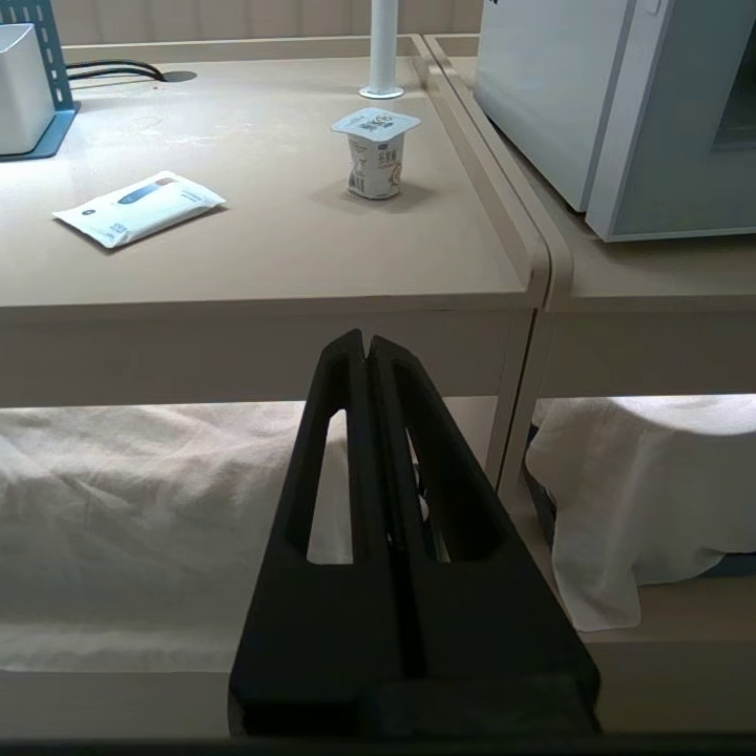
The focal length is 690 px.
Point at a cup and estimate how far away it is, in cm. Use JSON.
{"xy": [374, 127], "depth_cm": 59.1}
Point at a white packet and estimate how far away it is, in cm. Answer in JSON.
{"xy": [164, 201], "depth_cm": 61.3}
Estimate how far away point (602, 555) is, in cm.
81.8
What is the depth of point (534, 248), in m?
0.48
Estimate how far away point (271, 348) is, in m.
0.52
